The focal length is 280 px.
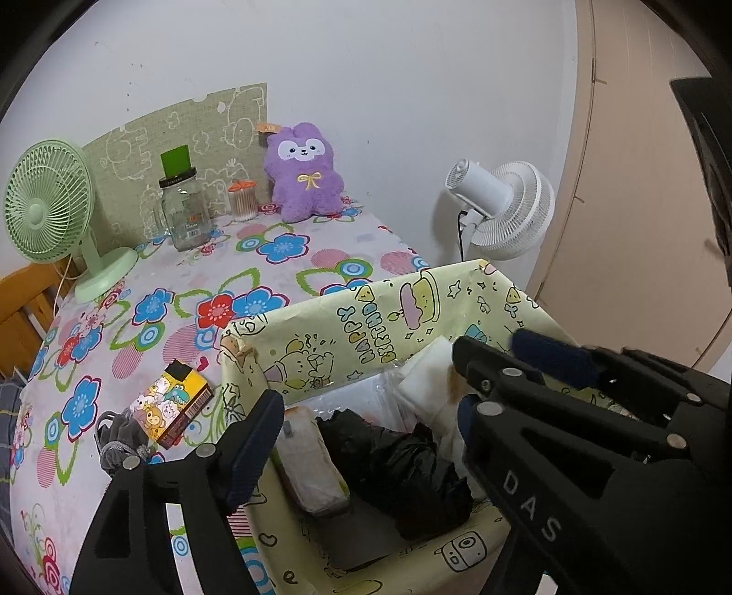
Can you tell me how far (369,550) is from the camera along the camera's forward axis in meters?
0.13

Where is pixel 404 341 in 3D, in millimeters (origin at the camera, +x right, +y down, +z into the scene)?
(27, 16, 211)

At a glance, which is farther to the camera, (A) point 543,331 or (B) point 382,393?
(B) point 382,393

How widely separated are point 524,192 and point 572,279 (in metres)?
0.61

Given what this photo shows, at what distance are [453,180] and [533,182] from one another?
201 mm

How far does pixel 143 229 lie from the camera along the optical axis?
0.46m

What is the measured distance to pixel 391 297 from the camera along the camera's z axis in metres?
0.18

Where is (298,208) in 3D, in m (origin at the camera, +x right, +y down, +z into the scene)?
(-0.127, -0.200, 0.465)

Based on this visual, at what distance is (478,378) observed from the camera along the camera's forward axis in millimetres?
104

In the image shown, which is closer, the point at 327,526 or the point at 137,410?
the point at 327,526

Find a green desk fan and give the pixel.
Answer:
(50,206)

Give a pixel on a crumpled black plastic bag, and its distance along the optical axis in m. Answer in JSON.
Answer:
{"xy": [402, 462], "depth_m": 0.133}

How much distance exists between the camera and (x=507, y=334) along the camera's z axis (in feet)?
0.63

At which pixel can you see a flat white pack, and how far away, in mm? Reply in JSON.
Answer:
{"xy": [311, 462], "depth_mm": 115}

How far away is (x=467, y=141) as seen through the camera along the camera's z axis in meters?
0.65

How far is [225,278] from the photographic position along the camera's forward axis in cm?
35.7

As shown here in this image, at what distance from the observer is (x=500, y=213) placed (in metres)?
0.61

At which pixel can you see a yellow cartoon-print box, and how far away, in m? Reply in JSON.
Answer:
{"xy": [389, 311], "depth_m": 0.189}

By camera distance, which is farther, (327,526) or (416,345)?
(416,345)

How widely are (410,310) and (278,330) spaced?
0.09 m

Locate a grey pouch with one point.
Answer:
[121,442]

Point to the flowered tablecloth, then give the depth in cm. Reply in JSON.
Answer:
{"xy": [192, 284], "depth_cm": 34.9}

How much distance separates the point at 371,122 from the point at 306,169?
238mm
